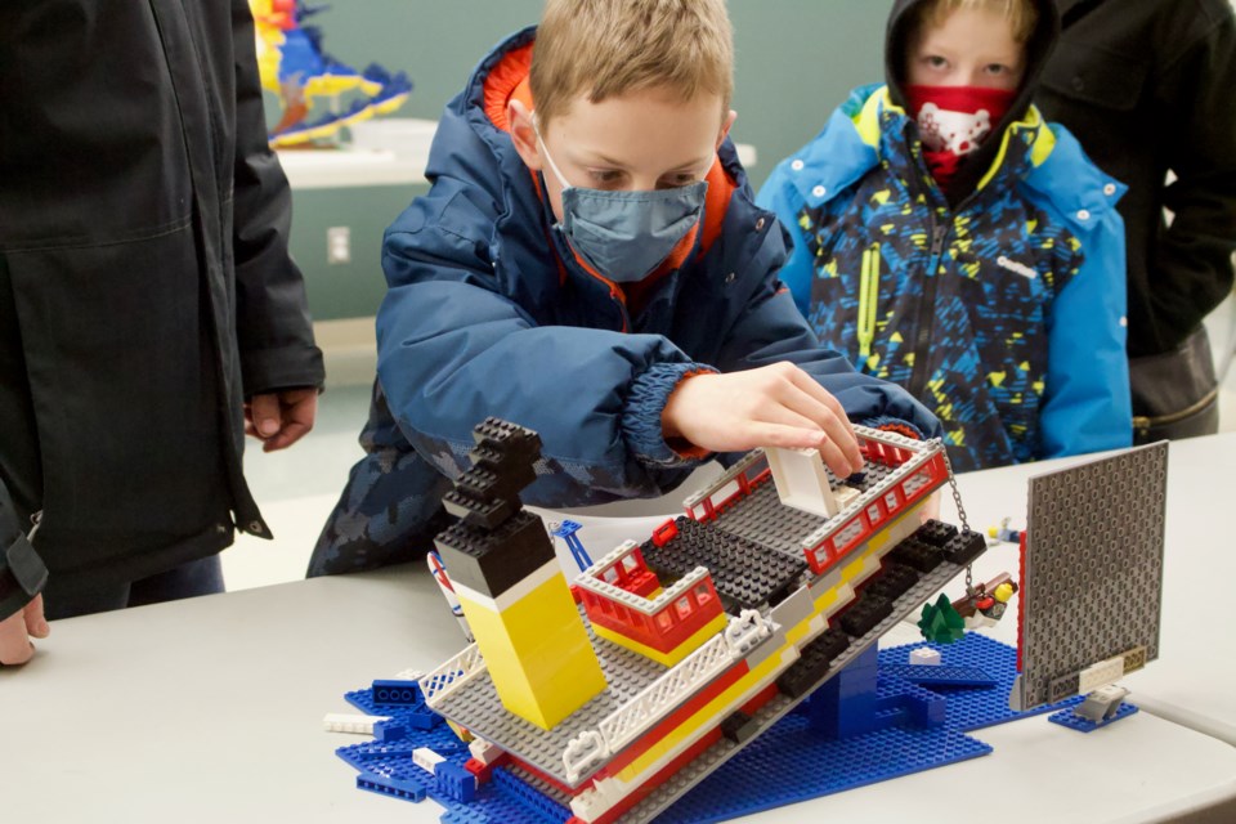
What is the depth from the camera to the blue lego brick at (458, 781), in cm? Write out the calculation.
Opposite edges: (455, 761), (455, 801)
Actual size parallel to the image plane ~ 2.7 cm
Size in the image = 801 - 761 = 40 px
Focal length ~ 1270 px
Depth = focal length * actual size / size in the image = 1270 * 2.7 / 40 = 85.7 cm
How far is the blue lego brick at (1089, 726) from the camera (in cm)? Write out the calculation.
Opposite edges: (1047, 719), (1138, 712)
Actual size parallel to the image plane ~ 6.7 cm
Size in the image = sqrt((1138 - 1047)**2 + (719 - 712)**2) = 91 px
Depth = focal length * actual size / size in the image = 1270 * 6.7 / 91 = 93.5 cm
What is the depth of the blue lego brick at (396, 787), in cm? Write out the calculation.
Opposite edges: (356, 780), (427, 794)
Actual size parallel to the image plane ~ 4.9 cm
Size in the image = sqrt((427 - 356)**2 + (794 - 780)**2) = 72 px
Depth = focal length * actual size / size in the image = 1270 * 4.9 / 72 = 86.4 cm
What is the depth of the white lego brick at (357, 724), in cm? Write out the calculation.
Opposite edges: (323, 717), (388, 721)
Actual size parallel to the image plane ~ 4.8 cm
Size in the image = sqrt((388 - 323)**2 + (721 - 717)**2) = 65 px
Depth = focal length * actual size / size in the image = 1270 * 4.8 / 65 = 93.8 cm
